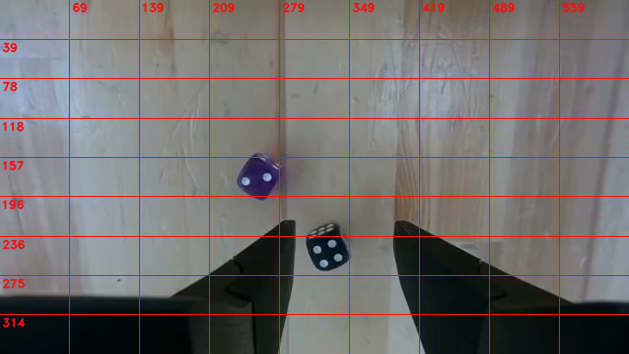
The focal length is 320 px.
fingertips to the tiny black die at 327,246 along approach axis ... 11 millimeters
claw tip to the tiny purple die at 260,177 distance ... 36 millimeters
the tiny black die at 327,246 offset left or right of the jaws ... 6 millimeters to the left
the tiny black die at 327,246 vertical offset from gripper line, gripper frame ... 13 millimeters down
